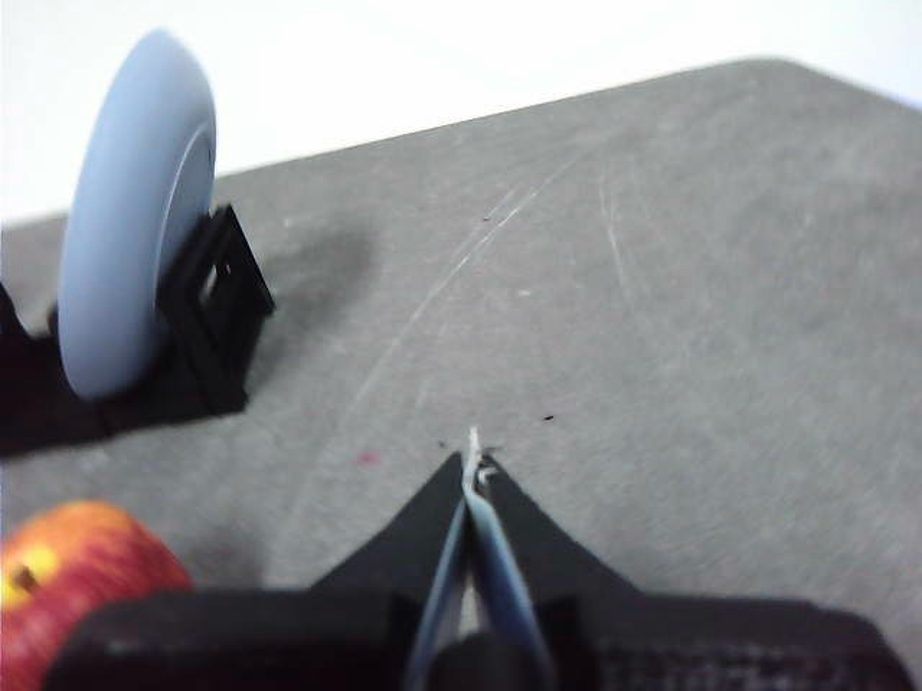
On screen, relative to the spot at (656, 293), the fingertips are lower.
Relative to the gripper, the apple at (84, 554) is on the left.
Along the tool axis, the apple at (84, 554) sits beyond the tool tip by 56 millimetres.
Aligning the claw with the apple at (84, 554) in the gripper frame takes 125 millimetres to the left and 67 millimetres down.
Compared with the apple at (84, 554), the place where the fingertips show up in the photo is higher.
